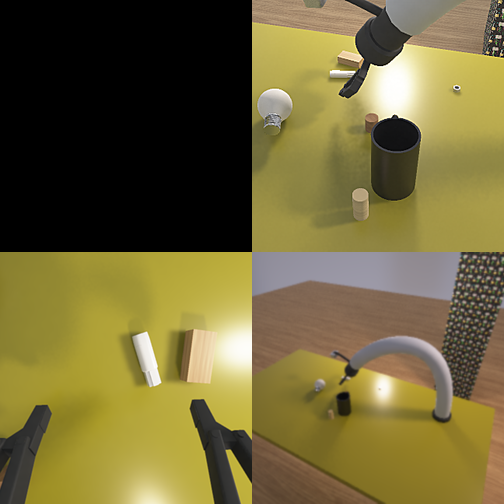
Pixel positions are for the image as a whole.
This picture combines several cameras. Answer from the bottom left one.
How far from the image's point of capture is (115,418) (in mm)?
186

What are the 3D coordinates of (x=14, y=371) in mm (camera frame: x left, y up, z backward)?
(93, 5, -164)

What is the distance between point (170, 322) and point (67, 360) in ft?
0.34

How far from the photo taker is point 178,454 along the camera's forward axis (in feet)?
0.67

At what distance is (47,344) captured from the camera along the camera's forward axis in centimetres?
16.6

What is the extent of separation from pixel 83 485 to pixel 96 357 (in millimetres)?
124

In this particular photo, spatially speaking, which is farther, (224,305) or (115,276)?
(224,305)

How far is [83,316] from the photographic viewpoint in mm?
169

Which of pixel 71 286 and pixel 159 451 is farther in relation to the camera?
pixel 159 451

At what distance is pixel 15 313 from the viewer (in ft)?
0.52

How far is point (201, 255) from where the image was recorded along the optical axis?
18.2cm

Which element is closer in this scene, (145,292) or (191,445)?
(145,292)

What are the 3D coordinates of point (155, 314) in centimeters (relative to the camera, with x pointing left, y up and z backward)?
(-2.8, 6.0, -18.1)

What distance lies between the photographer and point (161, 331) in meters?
0.18

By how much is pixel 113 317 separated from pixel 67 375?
0.07 meters

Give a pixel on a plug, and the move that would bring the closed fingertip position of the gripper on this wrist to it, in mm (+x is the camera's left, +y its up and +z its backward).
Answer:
(146,358), offset (-23, 38, -32)

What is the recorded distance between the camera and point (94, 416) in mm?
182

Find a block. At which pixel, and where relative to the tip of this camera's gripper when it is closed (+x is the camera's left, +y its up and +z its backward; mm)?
[198, 356], offset (-71, 41, -38)

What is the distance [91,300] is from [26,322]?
0.186 feet
